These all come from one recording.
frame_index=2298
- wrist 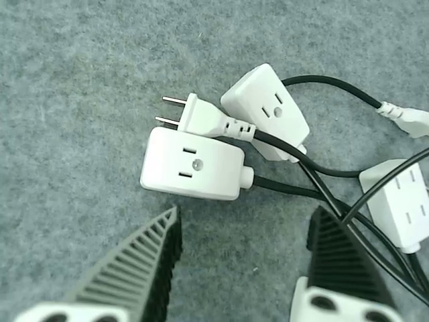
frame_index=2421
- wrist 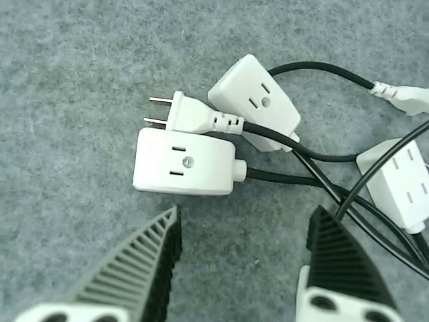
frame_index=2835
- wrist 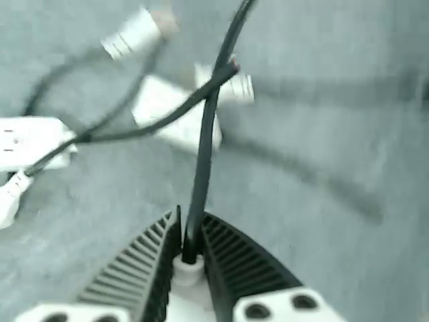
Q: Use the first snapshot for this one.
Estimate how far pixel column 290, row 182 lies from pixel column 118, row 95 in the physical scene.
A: ~11.2 cm
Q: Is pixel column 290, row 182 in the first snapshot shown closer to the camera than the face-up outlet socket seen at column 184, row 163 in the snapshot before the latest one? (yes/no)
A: no
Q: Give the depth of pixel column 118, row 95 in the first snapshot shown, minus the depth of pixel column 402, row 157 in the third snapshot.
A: -5.9 cm
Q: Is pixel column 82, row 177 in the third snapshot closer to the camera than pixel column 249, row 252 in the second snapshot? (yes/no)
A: no
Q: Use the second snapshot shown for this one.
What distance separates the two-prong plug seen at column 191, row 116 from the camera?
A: ~15.7 cm
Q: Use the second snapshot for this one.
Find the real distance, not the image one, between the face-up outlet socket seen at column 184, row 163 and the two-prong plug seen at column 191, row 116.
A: ~2.5 cm
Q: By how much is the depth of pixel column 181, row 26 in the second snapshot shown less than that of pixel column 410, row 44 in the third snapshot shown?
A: 4.7 cm
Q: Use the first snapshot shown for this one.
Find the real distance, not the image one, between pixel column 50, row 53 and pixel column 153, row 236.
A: ~12.1 cm
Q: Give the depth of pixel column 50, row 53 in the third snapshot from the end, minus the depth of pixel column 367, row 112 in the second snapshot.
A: -4.8 cm
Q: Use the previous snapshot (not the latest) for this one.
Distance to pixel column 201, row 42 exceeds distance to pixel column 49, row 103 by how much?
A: ~3.2 cm
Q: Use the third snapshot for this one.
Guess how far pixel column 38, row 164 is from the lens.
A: ~18.7 cm
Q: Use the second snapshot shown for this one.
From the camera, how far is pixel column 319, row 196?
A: ~18.4 cm
